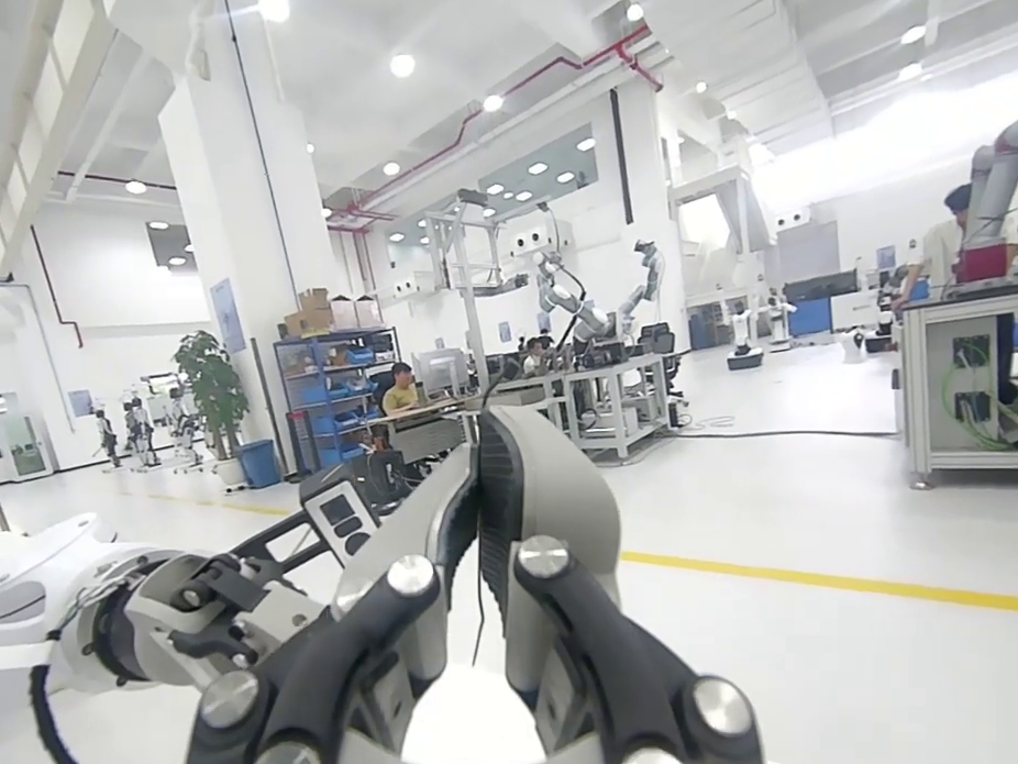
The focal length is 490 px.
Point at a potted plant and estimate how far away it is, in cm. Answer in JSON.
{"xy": [216, 386], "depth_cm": 536.2}
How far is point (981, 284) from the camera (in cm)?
240.3
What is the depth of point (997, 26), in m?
5.39
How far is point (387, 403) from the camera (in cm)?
462.3
